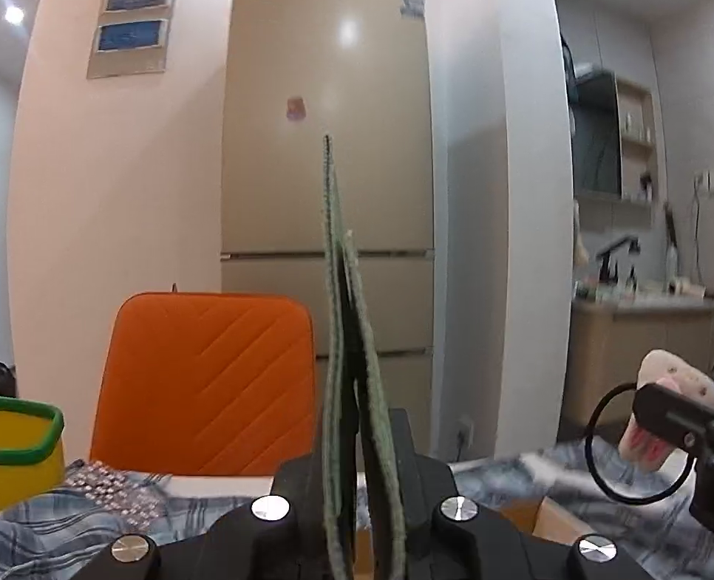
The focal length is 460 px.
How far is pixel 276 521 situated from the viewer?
0.072 metres

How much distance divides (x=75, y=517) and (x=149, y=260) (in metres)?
1.327

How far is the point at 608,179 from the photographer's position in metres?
1.729

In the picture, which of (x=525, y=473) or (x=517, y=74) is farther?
(x=517, y=74)

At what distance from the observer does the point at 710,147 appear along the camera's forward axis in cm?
155.6

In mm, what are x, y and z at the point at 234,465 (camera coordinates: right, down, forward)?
(-178, 254, 608)

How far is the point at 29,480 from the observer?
0.278 m

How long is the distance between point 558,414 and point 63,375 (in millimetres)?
1776

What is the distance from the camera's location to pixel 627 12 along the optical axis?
1773 mm

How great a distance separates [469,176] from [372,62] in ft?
1.923

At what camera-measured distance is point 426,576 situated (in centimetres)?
6.6

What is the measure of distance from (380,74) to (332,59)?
12.7 centimetres

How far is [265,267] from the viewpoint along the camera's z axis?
3.440 feet

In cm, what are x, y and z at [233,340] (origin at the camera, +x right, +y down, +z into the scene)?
(-17.8, 7.3, 64.0)

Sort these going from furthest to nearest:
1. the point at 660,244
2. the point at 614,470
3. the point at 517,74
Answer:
the point at 660,244
the point at 517,74
the point at 614,470

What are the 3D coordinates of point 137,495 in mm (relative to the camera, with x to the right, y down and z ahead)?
(-205, 191, 358)

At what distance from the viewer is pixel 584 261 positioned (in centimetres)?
131.7

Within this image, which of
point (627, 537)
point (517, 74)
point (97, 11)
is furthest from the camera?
point (97, 11)

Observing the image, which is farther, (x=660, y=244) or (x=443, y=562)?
(x=660, y=244)

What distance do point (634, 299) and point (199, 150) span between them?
1.645 m

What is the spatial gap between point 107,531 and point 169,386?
1.231 ft

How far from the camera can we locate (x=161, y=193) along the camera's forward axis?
1.463 metres

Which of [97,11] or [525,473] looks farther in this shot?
[97,11]
